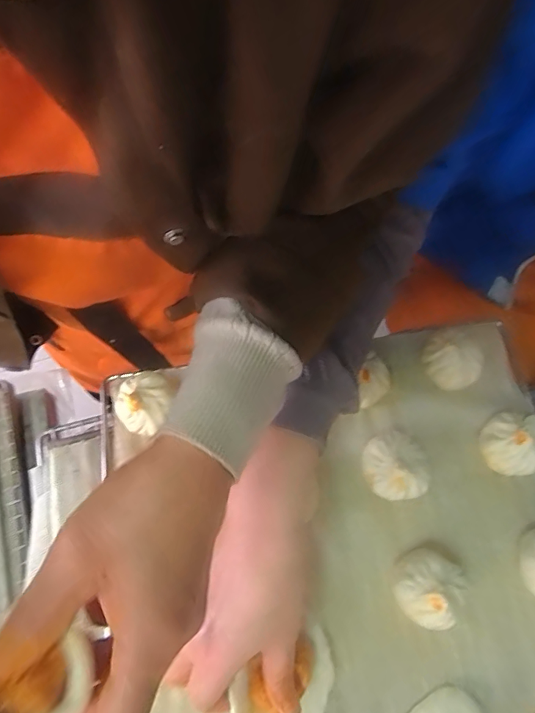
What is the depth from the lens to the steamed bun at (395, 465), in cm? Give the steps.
Edges: (395, 429), (395, 501)
Real size parallel to the image plane ~ 5.9 cm
Apparent size = 501 - 429 = 72 px
Focal length ~ 460 px
Depth = focal length * real size / apparent size = 460 * 5.9 / 72 = 37.7 cm
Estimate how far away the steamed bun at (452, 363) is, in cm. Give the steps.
Edges: (421, 359), (484, 359)
Real size parallel to the image plane ~ 5.7 cm
Apparent size = 484 - 421 = 63 px
Depth = focal length * real size / apparent size = 460 * 5.7 / 63 = 41.6 cm
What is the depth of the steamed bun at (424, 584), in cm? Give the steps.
Edges: (429, 548), (429, 630)
Real size parallel to the image plane ~ 6.2 cm
Apparent size = 630 - 548 = 82 px
Depth = focal length * real size / apparent size = 460 * 6.2 / 82 = 34.8 cm
